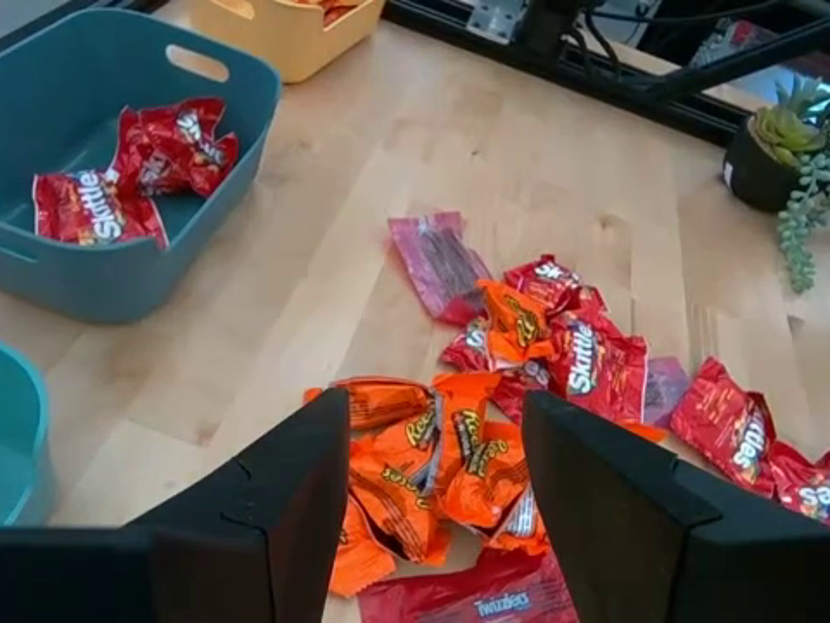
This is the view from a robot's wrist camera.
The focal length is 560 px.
planar fingertip move to the red wrapper at (723, 423) ... 204 millimetres right, then 134 millimetres down
the smooth teal plastic bin at (19, 120) alignment move from the gripper's centerline ... 241 millimetres left, then 53 millimetres up
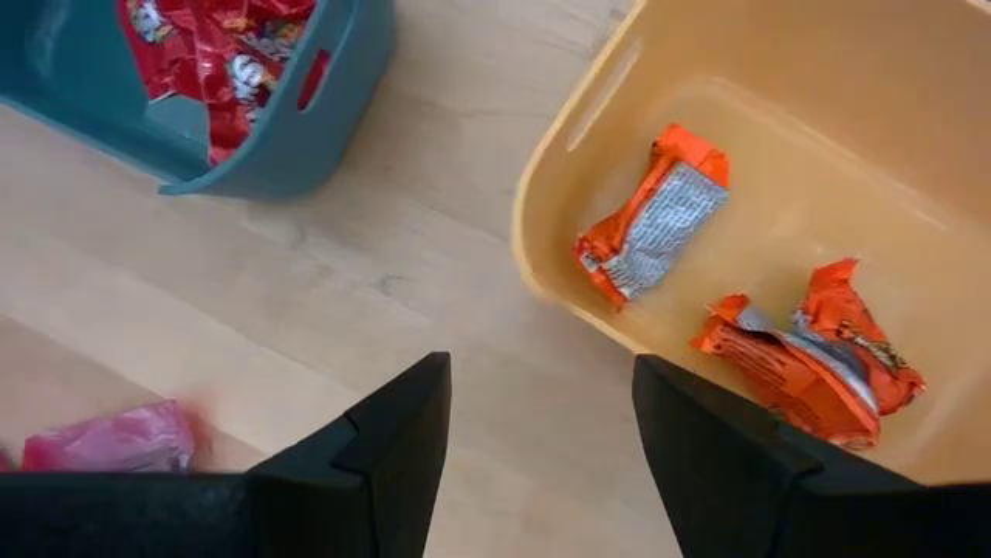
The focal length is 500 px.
planar fingertip move to the pinkish-mauve wrapper at (135, 440) ... 189 millimetres left, then 102 millimetres down
the yellow bin at (833, 90) alignment move from the gripper's centerline ... 121 millimetres right, then 58 millimetres up
